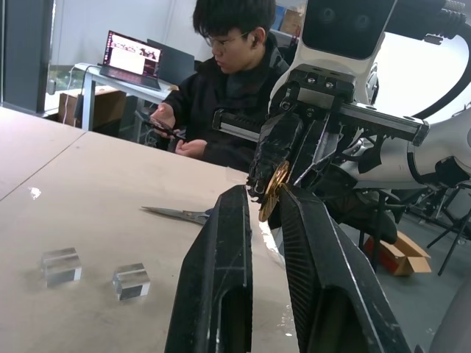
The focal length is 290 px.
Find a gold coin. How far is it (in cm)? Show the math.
Pixel: (270, 198)
Opposite edges: (262, 222), (284, 161)
Apparent span = √((284 − 262)² + (222 − 161)²) = 65 px
Actual span ≈ 2.4 cm
Depth = focal length × actual span ÷ apparent span = 290 × 2.4 ÷ 65 = 10.7 cm
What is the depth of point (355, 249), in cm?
6.7
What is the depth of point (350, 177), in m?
0.346
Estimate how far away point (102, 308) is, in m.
0.261
